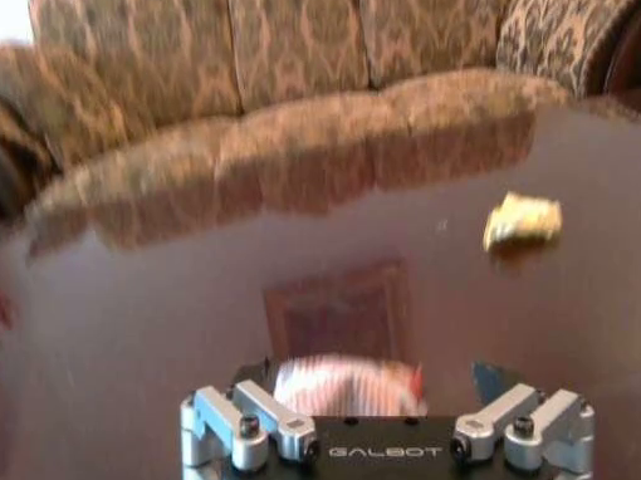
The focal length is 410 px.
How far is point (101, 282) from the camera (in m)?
0.47
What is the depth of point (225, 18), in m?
1.58
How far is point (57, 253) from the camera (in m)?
0.58
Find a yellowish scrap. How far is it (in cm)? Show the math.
Location: (527, 218)
Edges: (486, 223), (559, 210)
Span in pixels = sqrt((559 - 486)^2 + (223 - 210)^2) = 74 px
True span ≈ 7.6 cm
Distance = focal length * true span / span in pixels = 410 * 7.6 / 74 = 42.1 cm
